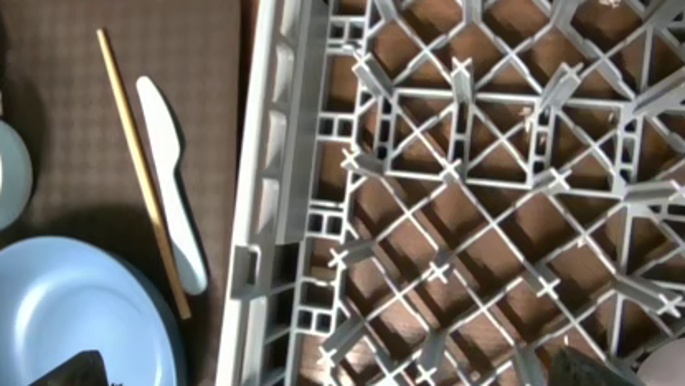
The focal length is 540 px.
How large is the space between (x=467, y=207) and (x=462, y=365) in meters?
0.102

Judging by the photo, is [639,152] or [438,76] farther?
[438,76]

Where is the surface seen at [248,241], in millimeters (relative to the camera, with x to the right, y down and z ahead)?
(-52, 27, 295)

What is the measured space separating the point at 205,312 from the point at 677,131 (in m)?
0.339

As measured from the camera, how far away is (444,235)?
359 millimetres

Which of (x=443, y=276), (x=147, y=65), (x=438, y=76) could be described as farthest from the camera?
(x=147, y=65)

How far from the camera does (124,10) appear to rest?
43.0cm

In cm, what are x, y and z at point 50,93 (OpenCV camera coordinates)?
(-24.6, -8.4, 44.5)

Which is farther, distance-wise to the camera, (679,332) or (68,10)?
(68,10)

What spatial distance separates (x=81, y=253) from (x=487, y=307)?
29.1 cm

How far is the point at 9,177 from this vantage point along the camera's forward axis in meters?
0.412

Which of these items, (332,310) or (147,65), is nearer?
(332,310)

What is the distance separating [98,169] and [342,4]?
0.234m

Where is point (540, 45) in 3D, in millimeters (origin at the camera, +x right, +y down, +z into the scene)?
(127, -95, 347)

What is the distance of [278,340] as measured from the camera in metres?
0.367

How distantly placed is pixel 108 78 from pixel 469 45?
0.932ft

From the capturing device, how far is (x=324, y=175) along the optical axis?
1.245ft

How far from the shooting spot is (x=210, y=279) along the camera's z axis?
401mm

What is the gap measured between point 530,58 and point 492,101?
3.7cm

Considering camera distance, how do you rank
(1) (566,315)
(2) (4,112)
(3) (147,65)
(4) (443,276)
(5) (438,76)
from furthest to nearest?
(2) (4,112) → (3) (147,65) → (5) (438,76) → (1) (566,315) → (4) (443,276)

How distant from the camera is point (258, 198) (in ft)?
0.985

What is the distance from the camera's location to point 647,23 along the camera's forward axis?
1.043 ft

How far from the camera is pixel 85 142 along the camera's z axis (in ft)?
1.423
